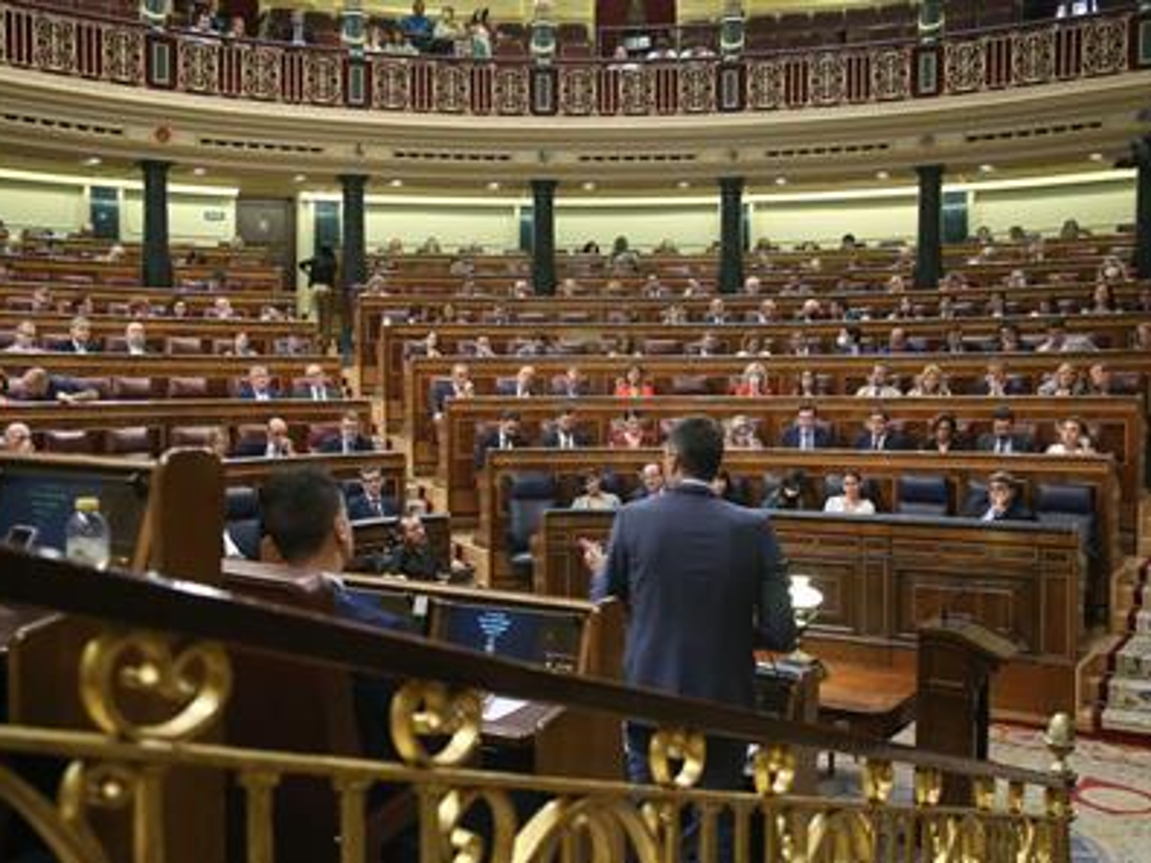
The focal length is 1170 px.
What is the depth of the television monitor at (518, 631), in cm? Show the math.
Endpoints: (435, 627), (580, 642)
Physical span ~ 35.0 cm
Apparent span = sqrt((580 - 435)**2 + (642 - 627)**2) = 146 px
Depth = focal length * physical span / apparent span = 1170 * 35.0 / 146 = 280.5 cm
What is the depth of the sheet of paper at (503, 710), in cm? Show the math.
Endpoints: (483, 706), (526, 705)
Physical span ~ 9.3 cm
Apparent span = sqrt((526 - 483)**2 + (706 - 705)**2) = 43 px
Depth = focal length * physical span / apparent span = 1170 * 9.3 / 43 = 253.0 cm
